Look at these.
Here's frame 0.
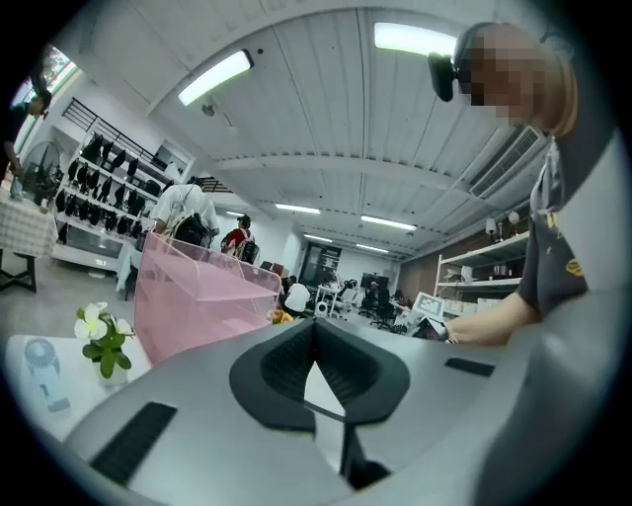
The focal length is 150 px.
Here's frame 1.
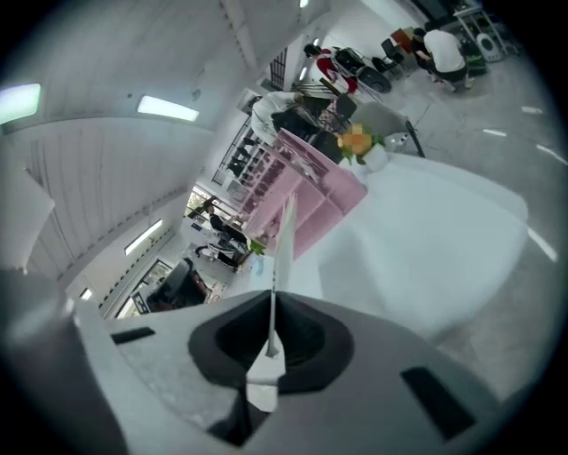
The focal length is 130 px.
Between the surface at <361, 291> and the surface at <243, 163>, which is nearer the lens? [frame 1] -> The surface at <361, 291> is in front.
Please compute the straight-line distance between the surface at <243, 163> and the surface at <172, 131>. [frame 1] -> I'd say 161 cm.
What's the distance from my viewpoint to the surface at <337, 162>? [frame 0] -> It's 208 cm away.
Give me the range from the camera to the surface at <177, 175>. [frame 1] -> It's about 281 cm away.
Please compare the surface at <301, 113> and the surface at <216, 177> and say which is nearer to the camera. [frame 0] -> The surface at <301, 113> is the nearer one.
